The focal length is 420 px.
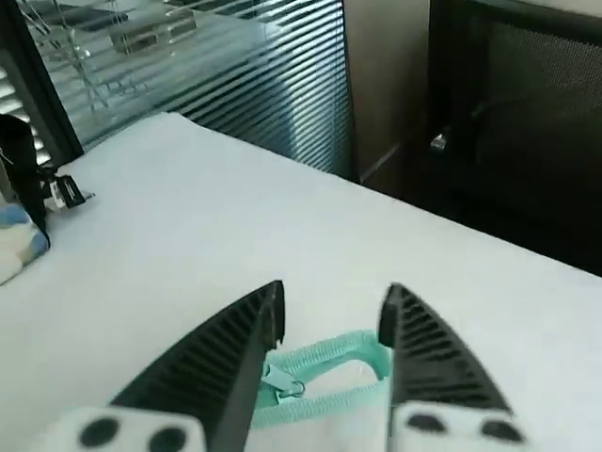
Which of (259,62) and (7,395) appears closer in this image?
(7,395)

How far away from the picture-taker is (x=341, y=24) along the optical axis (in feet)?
3.491

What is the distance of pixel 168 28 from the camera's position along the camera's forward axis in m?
0.750

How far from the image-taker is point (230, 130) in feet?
3.102

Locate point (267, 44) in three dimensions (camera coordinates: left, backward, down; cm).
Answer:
(9.3, -93.4, -39.8)

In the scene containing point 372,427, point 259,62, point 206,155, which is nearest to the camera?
point 372,427

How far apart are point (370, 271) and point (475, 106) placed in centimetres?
42.7

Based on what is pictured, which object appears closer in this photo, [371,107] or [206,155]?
[206,155]

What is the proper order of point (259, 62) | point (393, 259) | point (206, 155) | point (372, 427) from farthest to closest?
point (259, 62) > point (206, 155) > point (393, 259) > point (372, 427)

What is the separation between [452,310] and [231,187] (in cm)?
32.9

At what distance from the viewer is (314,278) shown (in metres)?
0.469

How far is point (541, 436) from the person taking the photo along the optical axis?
0.342 metres

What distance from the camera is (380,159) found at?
4.471 feet

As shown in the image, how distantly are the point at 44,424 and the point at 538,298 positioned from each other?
476 millimetres

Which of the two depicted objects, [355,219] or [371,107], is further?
[371,107]

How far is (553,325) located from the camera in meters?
0.412

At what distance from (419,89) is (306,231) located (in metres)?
1.060

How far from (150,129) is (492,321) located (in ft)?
1.934

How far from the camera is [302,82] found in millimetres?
1058

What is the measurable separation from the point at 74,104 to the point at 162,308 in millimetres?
413

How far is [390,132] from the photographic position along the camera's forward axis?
135.6 centimetres

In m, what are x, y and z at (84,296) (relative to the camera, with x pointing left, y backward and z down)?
(0.247, -0.465, 0.076)

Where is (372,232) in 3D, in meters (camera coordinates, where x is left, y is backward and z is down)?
(-0.076, -0.513, 0.007)
